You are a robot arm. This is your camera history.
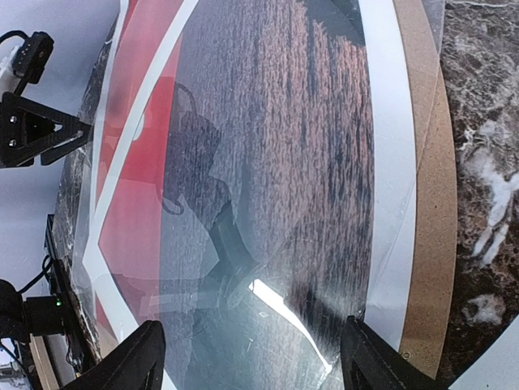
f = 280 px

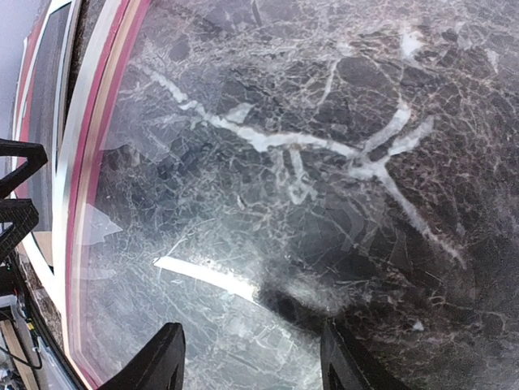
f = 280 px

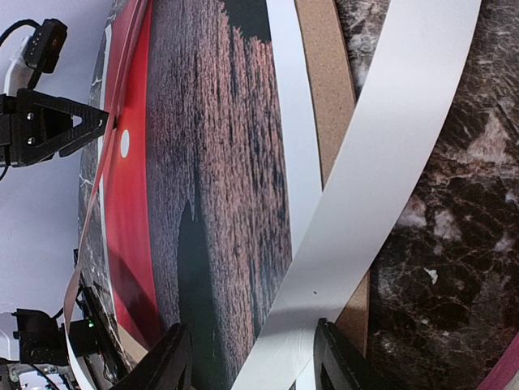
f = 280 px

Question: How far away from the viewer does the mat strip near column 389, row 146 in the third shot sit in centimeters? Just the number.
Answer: 8.2

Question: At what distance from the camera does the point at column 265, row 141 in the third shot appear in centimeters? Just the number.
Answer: 11.6

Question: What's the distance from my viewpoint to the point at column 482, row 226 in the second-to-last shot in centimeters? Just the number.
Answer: 6.7

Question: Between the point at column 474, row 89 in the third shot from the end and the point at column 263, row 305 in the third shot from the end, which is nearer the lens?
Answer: point at column 474, row 89 in the third shot from the end

